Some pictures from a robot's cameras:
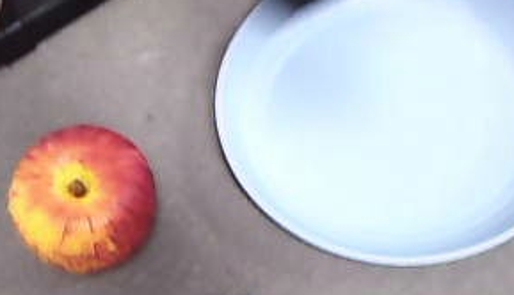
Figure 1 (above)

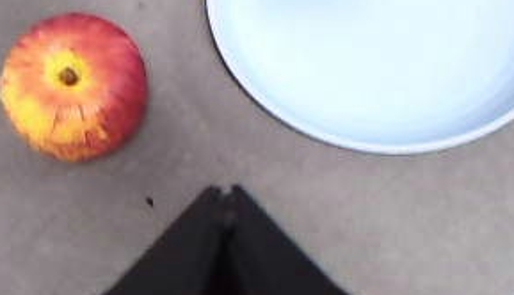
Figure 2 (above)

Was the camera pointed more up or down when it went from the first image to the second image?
Down.
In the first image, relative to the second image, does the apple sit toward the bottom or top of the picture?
Bottom.
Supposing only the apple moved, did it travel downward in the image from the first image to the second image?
No.
